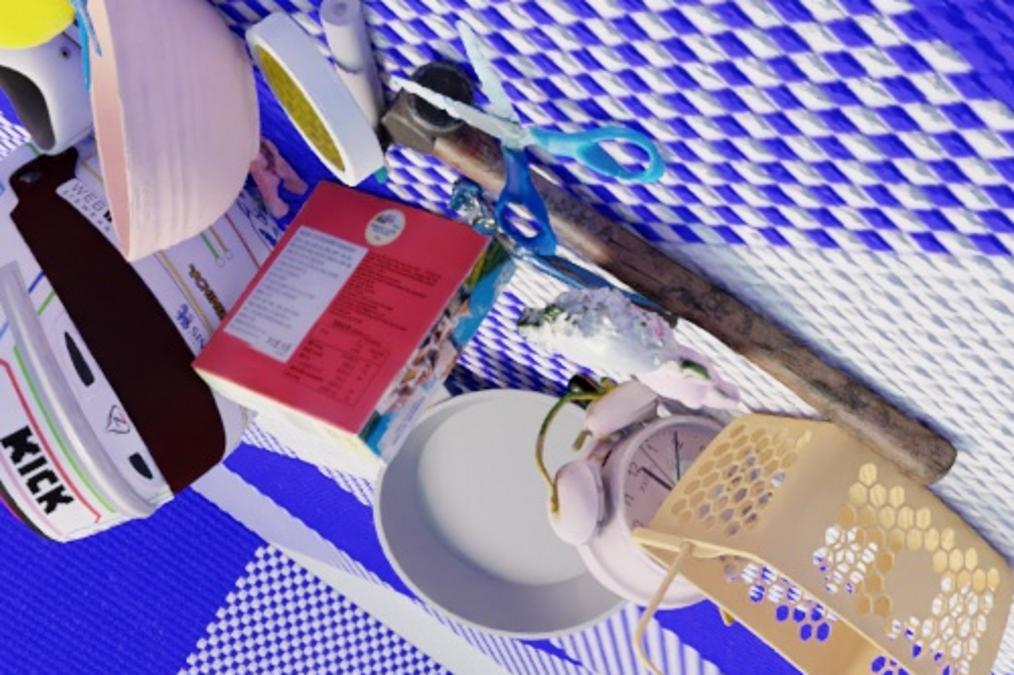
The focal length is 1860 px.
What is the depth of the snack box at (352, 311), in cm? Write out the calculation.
Edge pixels: (465, 222), (307, 457)
Actual span parallel to the image plane ≈ 16.4 cm
Apparent span = √((465 − 307)² + (457 − 222)²) = 283 px
Distance = focal length × actual span / apparent span = 1860 × 16.4 / 283 = 107.8 cm
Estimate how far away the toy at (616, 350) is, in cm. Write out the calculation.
Edge pixels: (522, 313), (744, 410)
Actual span parallel to the image plane ≈ 11.8 cm
Apparent span = √((744 − 522)² + (410 − 313)²) = 242 px
Distance = focal length × actual span / apparent span = 1860 × 11.8 / 242 = 90.7 cm
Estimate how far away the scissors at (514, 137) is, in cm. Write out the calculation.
Edge pixels: (422, 77), (546, 255)
Actual span parallel to the image plane ≈ 9.8 cm
Apparent span = √((546 − 422)² + (255 − 77)²) = 217 px
Distance = focal length × actual span / apparent span = 1860 × 9.8 / 217 = 84.0 cm
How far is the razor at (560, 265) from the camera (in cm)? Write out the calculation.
Edge pixels: (454, 184), (672, 326)
Actual span parallel to the image plane ≈ 13.9 cm
Apparent span = √((672 − 454)² + (326 − 184)²) = 260 px
Distance = focal length × actual span / apparent span = 1860 × 13.9 / 260 = 99.4 cm
